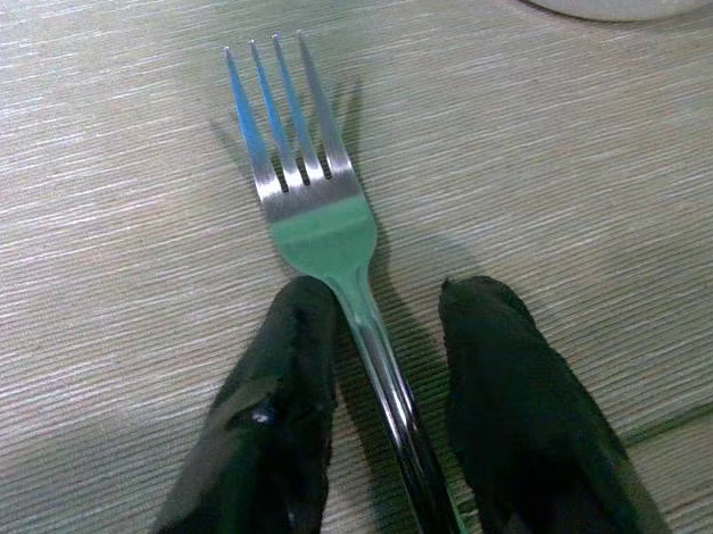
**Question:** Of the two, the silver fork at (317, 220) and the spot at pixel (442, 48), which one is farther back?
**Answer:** the spot at pixel (442, 48)

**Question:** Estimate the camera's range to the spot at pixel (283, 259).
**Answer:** approx. 0.113 m

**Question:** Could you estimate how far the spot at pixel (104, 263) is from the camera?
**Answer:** approx. 0.113 m

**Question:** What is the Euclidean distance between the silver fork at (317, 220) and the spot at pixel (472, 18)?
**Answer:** approx. 0.091 m

